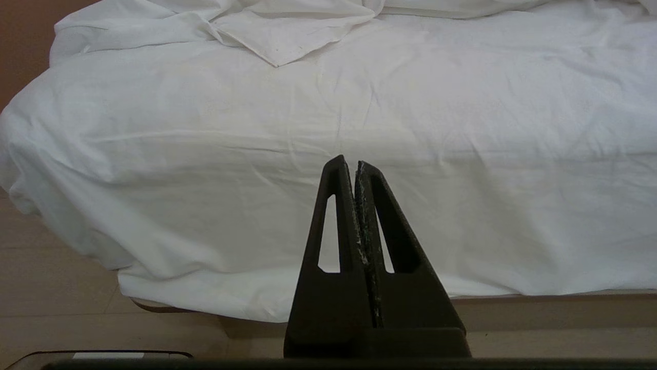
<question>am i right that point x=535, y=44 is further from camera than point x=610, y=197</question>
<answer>Yes</answer>
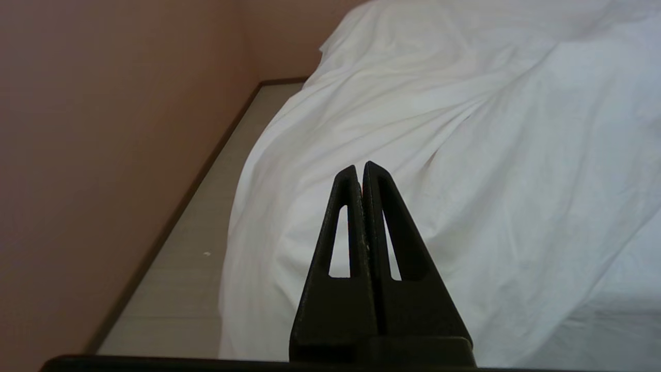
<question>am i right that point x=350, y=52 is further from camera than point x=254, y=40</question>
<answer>No</answer>
